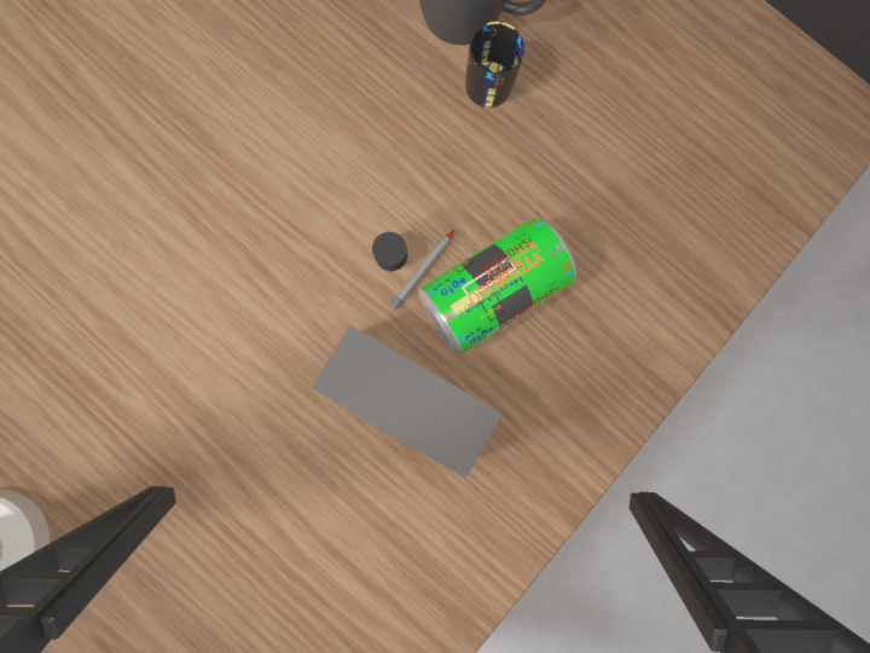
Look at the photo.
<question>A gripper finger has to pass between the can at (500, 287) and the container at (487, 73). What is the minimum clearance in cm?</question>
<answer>12.1cm.</answer>
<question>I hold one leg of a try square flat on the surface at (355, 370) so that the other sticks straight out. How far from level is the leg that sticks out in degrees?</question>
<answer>90 deg.</answer>
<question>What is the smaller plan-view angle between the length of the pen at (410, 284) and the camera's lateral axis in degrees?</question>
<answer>52 deg.</answer>
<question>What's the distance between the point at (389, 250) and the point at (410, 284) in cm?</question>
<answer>3.6cm.</answer>
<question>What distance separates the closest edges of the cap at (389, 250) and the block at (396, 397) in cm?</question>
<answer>6.0cm.</answer>
